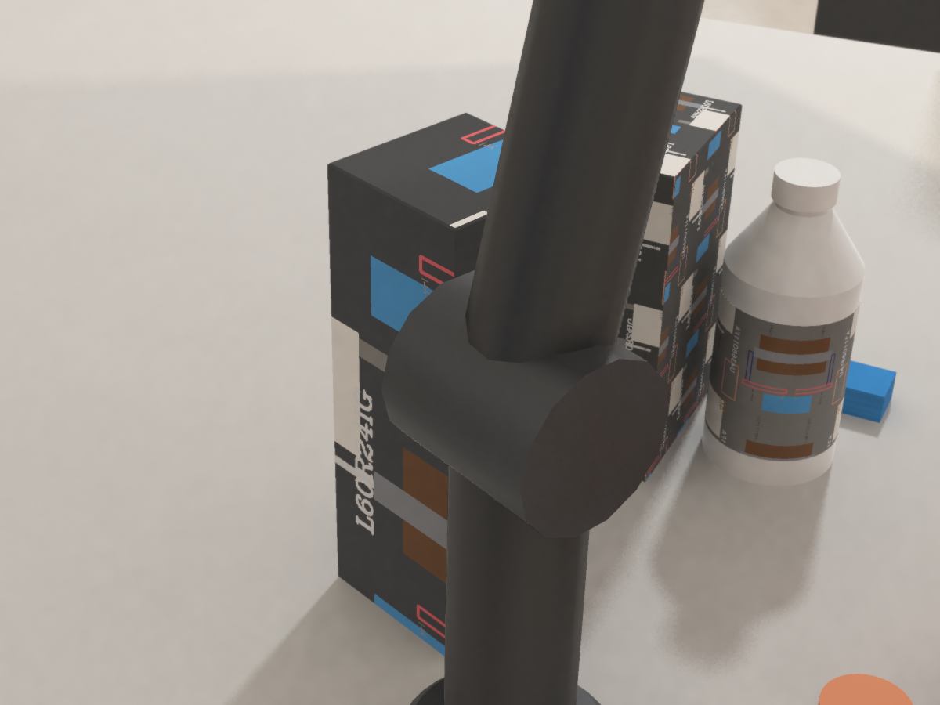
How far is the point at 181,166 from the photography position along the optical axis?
1.093 m

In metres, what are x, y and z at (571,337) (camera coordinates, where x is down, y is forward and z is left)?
(-0.005, 0.503, -0.031)

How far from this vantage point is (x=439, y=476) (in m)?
0.656

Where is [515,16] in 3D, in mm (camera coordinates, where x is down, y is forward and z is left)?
(-272, 1338, -37)

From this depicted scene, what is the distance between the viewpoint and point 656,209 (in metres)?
0.733

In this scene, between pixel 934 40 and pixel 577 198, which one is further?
pixel 934 40

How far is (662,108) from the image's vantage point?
1.580ft

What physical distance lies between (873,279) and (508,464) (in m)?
0.543

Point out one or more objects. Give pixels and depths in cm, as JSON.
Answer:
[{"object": "block", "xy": [868, 391], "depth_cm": 85.4}]

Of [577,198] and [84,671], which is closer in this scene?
[577,198]

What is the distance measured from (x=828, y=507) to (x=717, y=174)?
0.554 ft

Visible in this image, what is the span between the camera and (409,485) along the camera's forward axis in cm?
67.4

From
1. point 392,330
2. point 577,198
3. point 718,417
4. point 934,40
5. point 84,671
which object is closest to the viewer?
point 577,198

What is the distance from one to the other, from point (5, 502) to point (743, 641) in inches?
13.80

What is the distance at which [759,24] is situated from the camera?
3016 mm

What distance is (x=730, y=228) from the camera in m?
1.037

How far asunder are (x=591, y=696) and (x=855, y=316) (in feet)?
0.804

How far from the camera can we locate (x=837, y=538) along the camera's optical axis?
2.549 feet
